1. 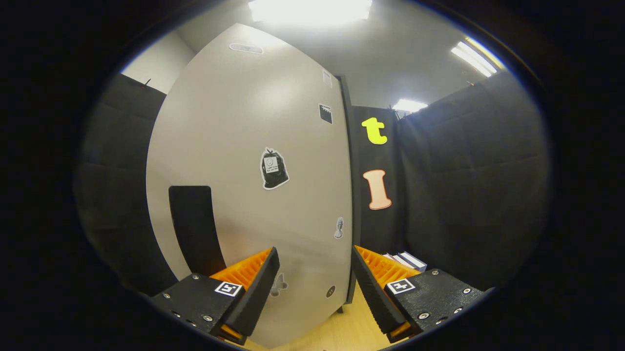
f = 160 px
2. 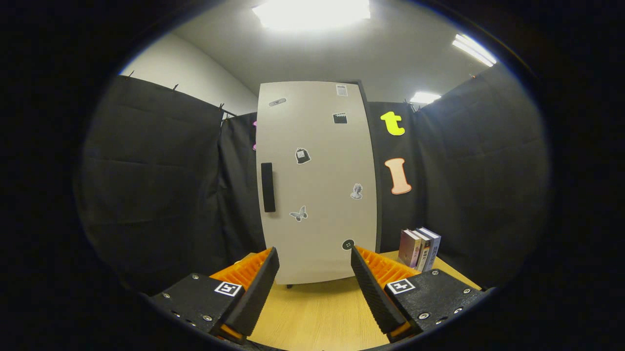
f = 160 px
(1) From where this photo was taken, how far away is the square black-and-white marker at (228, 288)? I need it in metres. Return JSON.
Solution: {"answer_m": 0.058}
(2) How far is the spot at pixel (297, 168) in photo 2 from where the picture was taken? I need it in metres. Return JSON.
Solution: {"answer_m": 0.284}
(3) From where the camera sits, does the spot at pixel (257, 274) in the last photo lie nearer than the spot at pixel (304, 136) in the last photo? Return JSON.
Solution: {"answer": true}
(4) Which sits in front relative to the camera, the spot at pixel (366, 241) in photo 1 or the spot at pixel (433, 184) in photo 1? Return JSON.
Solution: {"answer": "spot at pixel (433, 184) in photo 1"}
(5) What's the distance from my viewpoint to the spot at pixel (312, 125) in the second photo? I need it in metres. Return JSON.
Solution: {"answer_m": 0.289}
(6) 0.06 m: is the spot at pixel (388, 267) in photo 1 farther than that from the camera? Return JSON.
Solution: {"answer": true}
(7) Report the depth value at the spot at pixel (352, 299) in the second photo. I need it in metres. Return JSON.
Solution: {"answer_m": 0.292}
